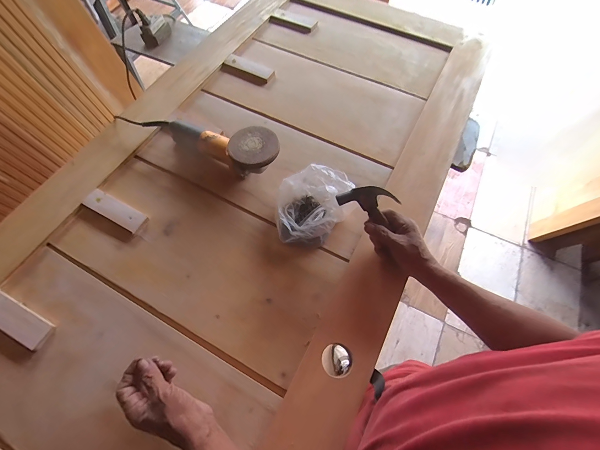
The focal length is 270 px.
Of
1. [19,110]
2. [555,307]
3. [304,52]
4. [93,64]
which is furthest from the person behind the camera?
[555,307]

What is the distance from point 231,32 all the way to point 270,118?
13.64 inches

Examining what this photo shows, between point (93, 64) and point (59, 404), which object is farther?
point (93, 64)

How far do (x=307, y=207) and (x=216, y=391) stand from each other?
1.262ft

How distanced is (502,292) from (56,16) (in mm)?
2264

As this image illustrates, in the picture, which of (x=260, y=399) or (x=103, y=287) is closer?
(x=260, y=399)

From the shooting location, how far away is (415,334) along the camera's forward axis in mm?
1364

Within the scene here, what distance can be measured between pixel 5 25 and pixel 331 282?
132.4cm

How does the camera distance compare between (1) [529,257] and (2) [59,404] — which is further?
(1) [529,257]

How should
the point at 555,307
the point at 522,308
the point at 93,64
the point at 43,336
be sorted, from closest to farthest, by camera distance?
1. the point at 522,308
2. the point at 43,336
3. the point at 93,64
4. the point at 555,307

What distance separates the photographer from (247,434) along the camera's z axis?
0.430 m

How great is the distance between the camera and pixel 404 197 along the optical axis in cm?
62.2

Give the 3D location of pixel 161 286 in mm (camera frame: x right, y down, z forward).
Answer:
(-274, 121, 540)

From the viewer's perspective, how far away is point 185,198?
0.609 m

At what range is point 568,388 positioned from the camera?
8.88 inches

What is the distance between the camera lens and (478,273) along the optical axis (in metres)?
1.452

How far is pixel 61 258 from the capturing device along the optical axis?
562mm

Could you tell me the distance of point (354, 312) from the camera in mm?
505

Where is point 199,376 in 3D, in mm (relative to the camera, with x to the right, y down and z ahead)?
(-174, 262, 474)

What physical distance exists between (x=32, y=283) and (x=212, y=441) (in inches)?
18.86

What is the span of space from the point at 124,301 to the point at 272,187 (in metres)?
0.376

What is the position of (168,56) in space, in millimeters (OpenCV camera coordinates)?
(-408, -520, 847)

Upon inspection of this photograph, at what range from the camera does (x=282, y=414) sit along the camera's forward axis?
0.445 m
